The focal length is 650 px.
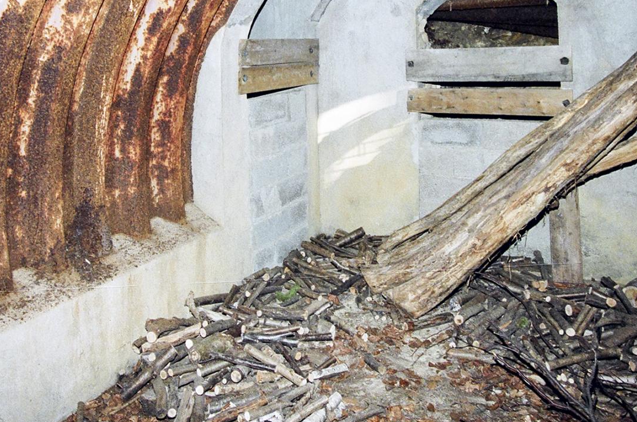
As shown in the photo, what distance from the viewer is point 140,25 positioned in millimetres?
6192

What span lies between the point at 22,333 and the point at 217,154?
3.08 meters

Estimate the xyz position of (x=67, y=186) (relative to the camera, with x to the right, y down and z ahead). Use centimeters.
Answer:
(-234, -24, 608)

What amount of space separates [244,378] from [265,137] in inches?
122

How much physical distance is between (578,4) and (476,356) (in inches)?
168

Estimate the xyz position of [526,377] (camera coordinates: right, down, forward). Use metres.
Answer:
(1.87, 1.49, 6.02)

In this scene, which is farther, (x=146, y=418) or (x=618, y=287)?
(x=618, y=287)

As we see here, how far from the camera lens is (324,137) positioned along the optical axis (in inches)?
372

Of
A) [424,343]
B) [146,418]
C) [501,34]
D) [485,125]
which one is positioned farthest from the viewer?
[501,34]

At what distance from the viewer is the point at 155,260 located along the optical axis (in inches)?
263

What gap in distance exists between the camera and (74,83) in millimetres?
5743

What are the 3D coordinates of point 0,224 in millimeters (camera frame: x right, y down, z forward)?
(-2593, 101, 5331)

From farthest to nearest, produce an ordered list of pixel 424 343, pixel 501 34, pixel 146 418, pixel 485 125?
1. pixel 501 34
2. pixel 485 125
3. pixel 424 343
4. pixel 146 418

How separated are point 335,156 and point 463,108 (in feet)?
6.54

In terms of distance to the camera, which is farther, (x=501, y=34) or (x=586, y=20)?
(x=501, y=34)

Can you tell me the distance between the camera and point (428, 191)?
9.07 meters

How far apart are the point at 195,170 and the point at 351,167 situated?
2507 millimetres

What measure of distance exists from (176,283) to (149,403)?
149 centimetres

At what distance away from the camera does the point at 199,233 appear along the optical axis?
7.34 meters

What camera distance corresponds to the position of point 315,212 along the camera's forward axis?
31.6 feet

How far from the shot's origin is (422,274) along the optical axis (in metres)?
7.02

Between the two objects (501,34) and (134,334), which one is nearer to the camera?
(134,334)

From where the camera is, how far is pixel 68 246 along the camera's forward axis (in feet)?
20.1
